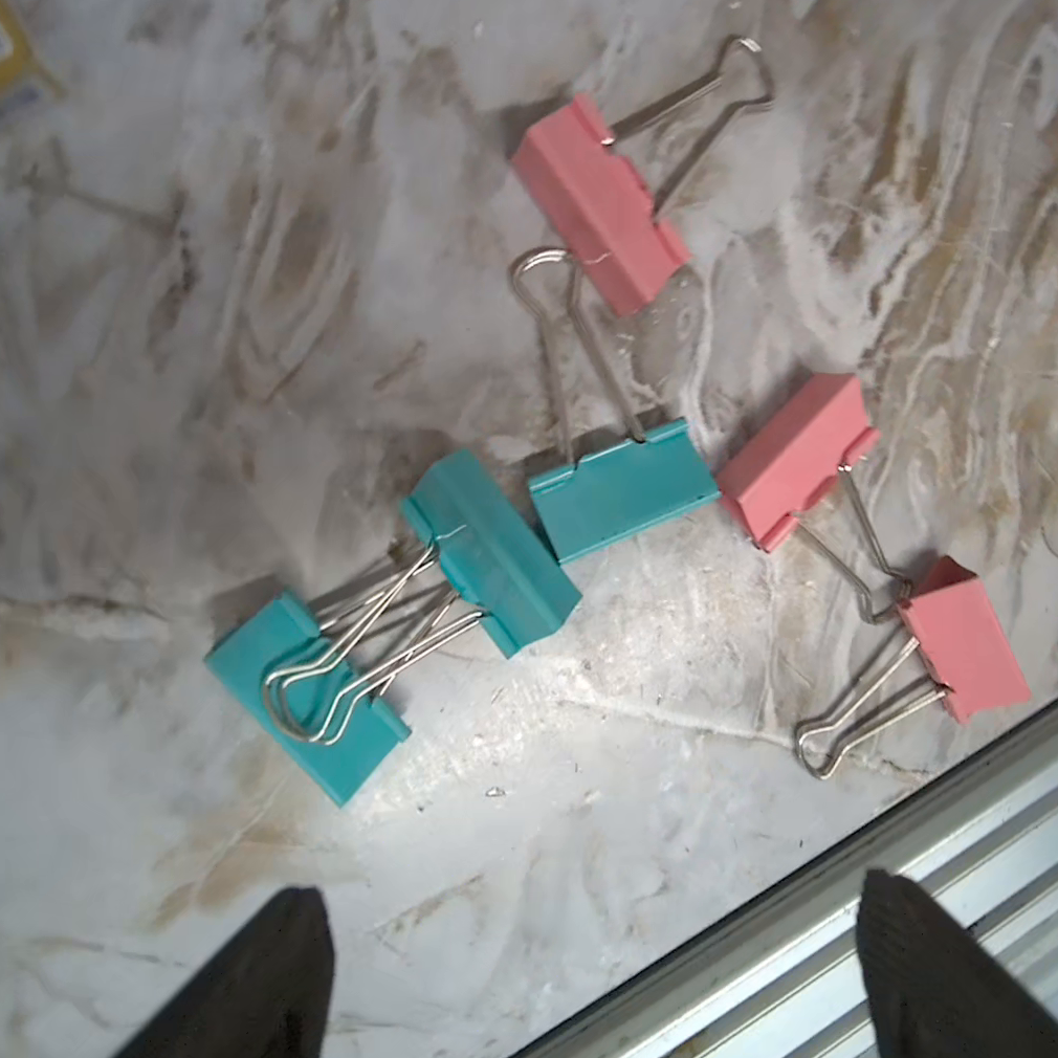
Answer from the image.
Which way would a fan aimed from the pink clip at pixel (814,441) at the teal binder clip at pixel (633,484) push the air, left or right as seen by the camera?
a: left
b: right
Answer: a: left
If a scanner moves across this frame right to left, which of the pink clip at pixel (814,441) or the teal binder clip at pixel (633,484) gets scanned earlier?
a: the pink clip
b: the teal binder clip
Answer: a: the pink clip
